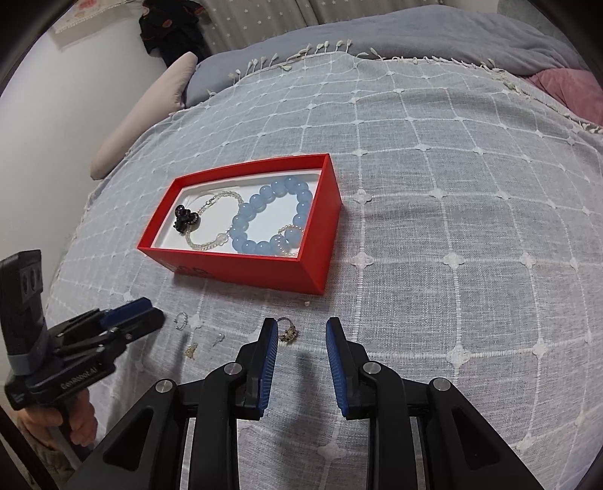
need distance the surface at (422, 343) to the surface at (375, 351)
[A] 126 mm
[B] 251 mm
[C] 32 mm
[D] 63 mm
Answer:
[C]
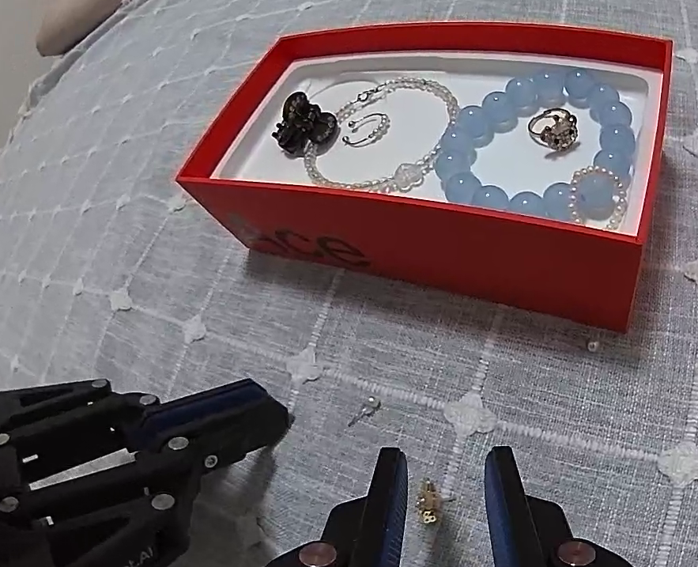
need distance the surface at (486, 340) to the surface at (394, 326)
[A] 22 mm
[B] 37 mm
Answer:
[B]
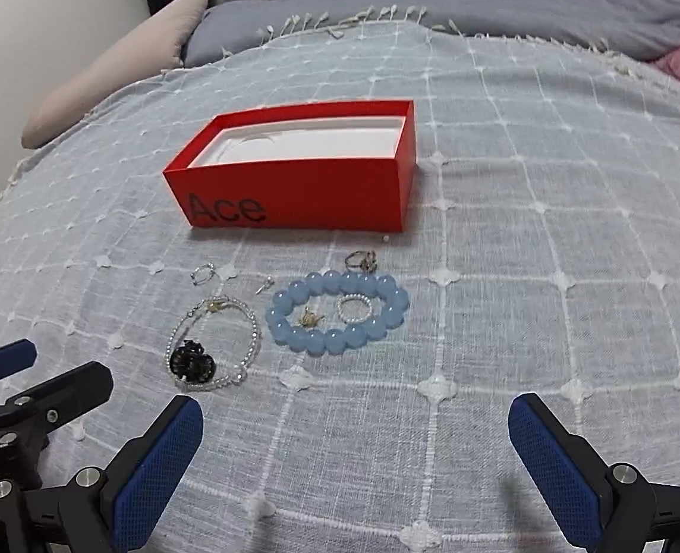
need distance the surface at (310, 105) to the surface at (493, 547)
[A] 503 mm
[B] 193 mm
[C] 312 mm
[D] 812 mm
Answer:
[C]
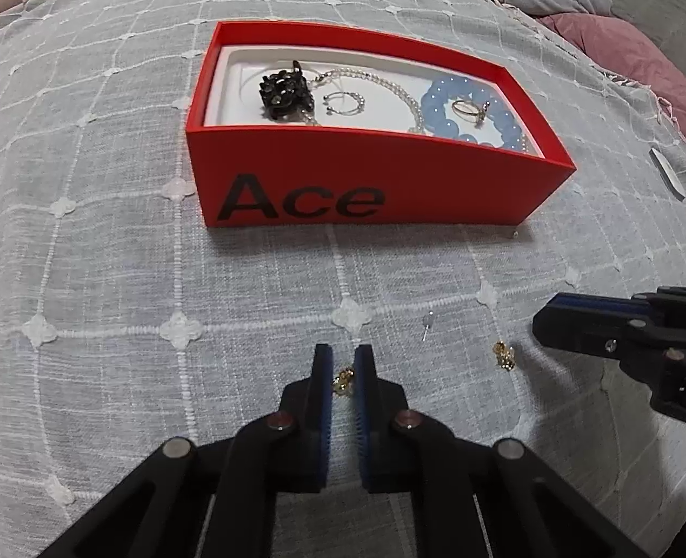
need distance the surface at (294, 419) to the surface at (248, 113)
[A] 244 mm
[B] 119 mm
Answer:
[B]
